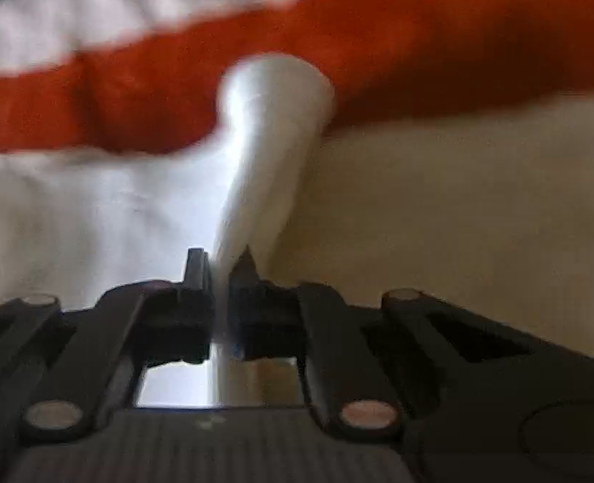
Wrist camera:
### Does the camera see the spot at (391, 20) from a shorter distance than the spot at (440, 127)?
no

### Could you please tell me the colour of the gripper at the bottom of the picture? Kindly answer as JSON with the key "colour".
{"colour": "black"}

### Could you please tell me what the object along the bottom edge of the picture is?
It is a robotic gripper with two jaws.

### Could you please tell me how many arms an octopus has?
An octopus has eight arms.

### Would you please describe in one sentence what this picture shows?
A dark robotic gripper is closed around a raised fold of pale fabric, with a red band and a patch of white behind it.

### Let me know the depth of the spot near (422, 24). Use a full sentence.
From the lens, the spot near (422, 24) is about 0.190 meters away.

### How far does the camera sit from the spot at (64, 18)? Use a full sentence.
The distance from the camera to the spot at (64, 18) is 0.407 meters.

